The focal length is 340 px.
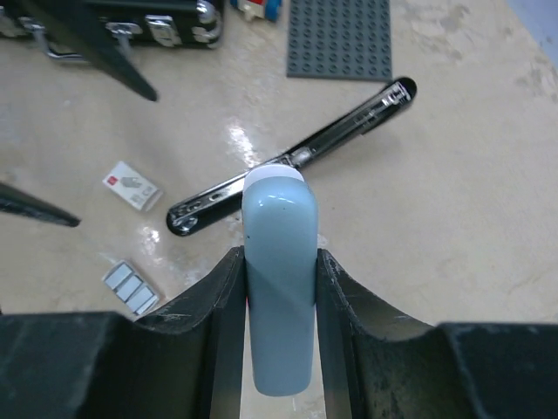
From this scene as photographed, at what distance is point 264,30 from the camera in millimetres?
427

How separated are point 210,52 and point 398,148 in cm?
25.5

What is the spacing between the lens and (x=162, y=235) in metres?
0.371

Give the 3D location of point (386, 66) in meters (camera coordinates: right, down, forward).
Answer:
(0.122, -0.178, 0.411)

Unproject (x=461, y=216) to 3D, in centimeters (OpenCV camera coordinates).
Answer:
(19.8, 0.2, 38.4)

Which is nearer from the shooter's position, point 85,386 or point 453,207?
point 85,386

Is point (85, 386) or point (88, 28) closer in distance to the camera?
point (85, 386)

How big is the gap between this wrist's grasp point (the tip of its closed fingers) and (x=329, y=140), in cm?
22.6

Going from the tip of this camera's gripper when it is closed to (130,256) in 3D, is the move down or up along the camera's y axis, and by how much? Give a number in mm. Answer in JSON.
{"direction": "down", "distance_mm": 26}

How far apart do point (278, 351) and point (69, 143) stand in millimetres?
379

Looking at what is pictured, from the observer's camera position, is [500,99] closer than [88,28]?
No

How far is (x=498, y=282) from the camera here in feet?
1.214

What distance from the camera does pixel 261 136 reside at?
397 millimetres

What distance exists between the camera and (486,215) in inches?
15.16

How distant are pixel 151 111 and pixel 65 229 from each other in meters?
0.162

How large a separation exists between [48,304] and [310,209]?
358mm

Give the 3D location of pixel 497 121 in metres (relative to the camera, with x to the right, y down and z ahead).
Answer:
(0.256, -0.112, 0.410)

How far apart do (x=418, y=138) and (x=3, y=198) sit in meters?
0.387

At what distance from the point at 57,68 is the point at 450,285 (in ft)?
1.703

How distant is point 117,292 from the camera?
1.136 feet

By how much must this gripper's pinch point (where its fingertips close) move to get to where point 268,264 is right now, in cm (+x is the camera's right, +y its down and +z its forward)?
(-0.5, 0.0, -2.4)

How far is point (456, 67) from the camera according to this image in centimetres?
42.4

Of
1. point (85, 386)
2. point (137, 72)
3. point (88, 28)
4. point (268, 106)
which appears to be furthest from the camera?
point (268, 106)

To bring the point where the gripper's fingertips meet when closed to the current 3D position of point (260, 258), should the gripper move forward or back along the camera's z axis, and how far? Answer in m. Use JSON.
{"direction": "back", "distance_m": 0.024}

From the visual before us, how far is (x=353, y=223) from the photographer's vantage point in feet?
1.244

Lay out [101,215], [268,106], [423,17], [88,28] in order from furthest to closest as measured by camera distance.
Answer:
1. [423,17]
2. [268,106]
3. [101,215]
4. [88,28]

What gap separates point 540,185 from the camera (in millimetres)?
394
